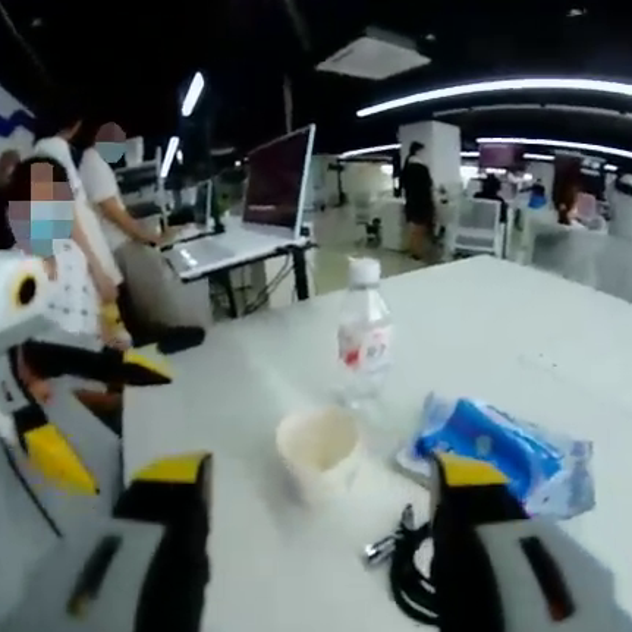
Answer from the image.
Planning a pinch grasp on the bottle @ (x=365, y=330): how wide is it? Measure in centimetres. The bottle @ (x=365, y=330): about 5.5cm.
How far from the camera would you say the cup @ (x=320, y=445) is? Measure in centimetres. About 26.4cm.
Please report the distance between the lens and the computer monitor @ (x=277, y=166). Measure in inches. It's roughly 25.3in from the lens.
